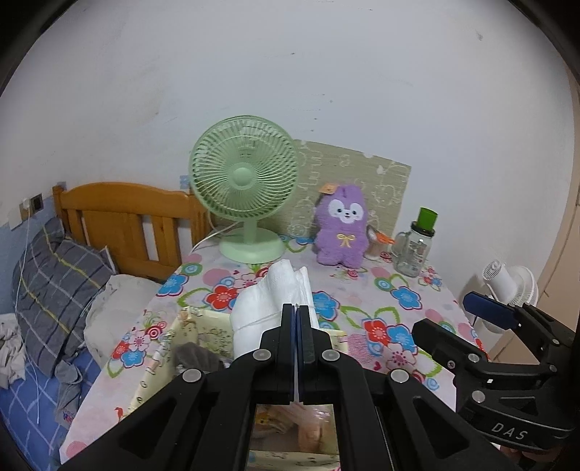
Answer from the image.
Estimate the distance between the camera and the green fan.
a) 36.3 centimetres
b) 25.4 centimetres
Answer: a)
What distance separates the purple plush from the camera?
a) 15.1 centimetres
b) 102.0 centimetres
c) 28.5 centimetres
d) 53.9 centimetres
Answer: d)
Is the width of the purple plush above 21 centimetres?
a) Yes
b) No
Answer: b)
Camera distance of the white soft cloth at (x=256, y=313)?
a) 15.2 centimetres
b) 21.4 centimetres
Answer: a)
